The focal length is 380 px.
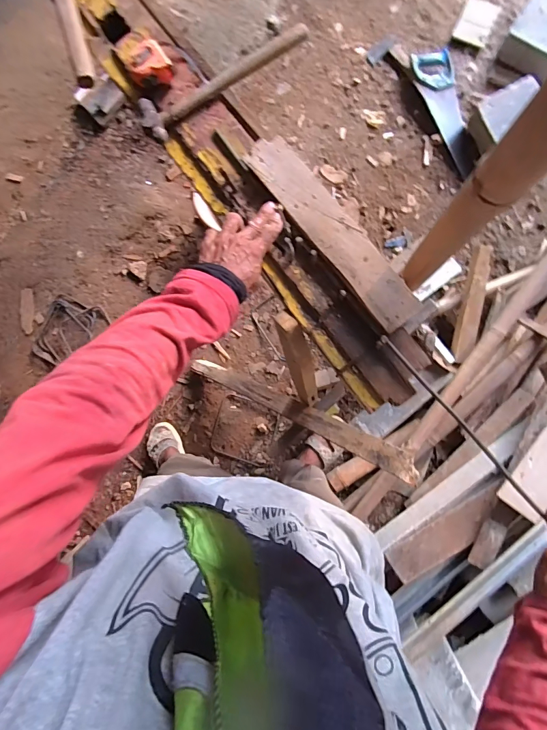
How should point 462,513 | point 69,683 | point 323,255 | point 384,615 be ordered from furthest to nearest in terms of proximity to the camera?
point 462,513 → point 323,255 → point 384,615 → point 69,683

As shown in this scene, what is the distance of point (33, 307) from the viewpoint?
5.134ft

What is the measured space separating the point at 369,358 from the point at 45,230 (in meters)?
1.578

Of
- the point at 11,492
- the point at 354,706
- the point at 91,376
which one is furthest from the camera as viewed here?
the point at 91,376

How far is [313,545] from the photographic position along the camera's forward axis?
38.6 cm

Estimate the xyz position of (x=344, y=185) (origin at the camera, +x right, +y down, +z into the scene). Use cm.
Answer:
(26.5, -67.5, 142.9)

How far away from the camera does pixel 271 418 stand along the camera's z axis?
1402 millimetres

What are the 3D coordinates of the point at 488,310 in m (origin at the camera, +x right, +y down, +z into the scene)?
(0.725, -0.183, 1.287)

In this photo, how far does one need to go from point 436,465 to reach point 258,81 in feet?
5.088

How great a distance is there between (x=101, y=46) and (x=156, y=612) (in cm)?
82.5

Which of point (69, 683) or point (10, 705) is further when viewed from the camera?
point (69, 683)

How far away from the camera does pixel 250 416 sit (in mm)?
1421

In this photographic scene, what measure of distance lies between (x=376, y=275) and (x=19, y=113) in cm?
185.0

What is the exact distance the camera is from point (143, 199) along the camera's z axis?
57.03 inches

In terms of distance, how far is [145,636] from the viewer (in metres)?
0.186

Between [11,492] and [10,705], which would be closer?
[10,705]

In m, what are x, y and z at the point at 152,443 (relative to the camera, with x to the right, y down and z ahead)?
(-0.454, 0.293, 1.427)

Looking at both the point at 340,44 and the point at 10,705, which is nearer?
the point at 10,705

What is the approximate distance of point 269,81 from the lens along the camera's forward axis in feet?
4.790

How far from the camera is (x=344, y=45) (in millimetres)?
1468

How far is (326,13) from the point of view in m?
1.456

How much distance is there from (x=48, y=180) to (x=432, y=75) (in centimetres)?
155.3

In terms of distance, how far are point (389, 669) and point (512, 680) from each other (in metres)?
0.245
